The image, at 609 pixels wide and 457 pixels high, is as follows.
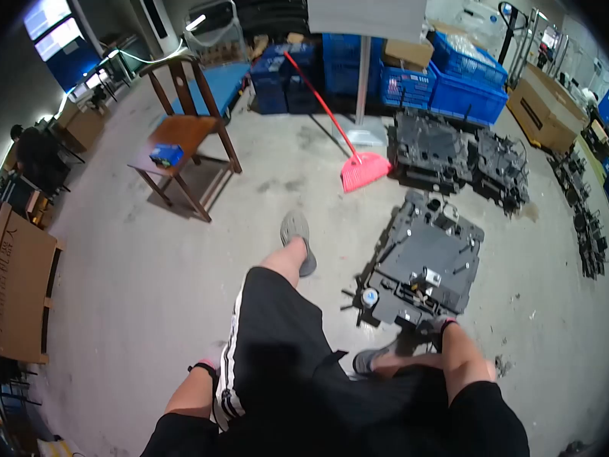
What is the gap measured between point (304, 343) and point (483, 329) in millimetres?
940

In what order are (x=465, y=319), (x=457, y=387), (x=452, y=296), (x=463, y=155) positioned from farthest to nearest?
(x=463, y=155)
(x=465, y=319)
(x=452, y=296)
(x=457, y=387)

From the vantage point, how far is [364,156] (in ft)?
3.861

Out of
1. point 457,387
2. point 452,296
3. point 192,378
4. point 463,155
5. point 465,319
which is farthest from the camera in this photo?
point 463,155

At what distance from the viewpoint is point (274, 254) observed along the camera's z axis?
28.21 inches

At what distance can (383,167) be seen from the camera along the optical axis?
1.184m

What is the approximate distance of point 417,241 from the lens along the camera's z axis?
83.9cm

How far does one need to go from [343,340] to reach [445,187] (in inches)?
37.55

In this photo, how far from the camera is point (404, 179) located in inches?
42.99

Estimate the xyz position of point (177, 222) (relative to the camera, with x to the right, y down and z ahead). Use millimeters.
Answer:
(-702, -45, 1160)

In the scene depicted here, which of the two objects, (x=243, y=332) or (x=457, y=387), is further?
(x=243, y=332)

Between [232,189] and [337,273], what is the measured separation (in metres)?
0.710

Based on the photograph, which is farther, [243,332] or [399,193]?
[399,193]

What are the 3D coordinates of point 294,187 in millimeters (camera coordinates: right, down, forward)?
(-53, -211, 1188)

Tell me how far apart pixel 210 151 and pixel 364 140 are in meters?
0.864

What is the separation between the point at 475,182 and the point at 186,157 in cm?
150.5

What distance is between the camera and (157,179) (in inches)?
52.67

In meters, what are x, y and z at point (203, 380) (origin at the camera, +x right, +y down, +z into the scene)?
(-0.247, 0.364, 0.442)

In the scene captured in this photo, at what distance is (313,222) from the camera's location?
109.8 cm

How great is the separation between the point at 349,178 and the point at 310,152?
0.297 metres

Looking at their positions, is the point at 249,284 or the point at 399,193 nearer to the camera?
the point at 249,284

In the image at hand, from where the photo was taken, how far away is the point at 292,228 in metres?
0.986

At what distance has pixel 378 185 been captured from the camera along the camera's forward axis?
1.148 m
